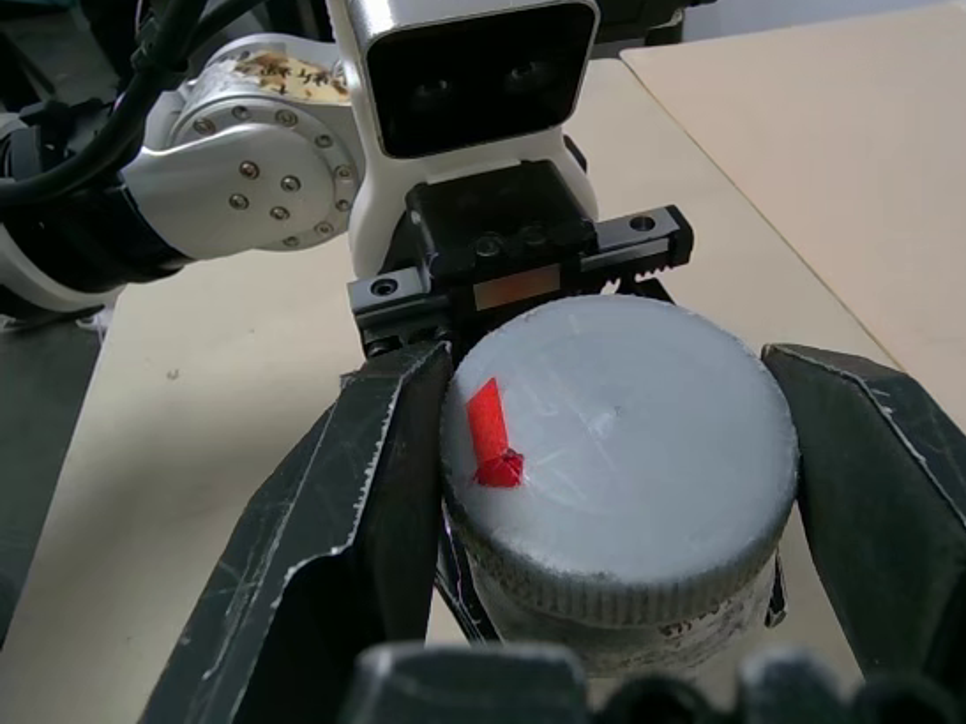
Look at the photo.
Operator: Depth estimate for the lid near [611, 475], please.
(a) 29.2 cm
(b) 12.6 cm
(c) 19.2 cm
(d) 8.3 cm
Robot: d
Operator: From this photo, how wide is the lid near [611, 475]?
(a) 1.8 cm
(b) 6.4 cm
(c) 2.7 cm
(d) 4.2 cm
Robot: d
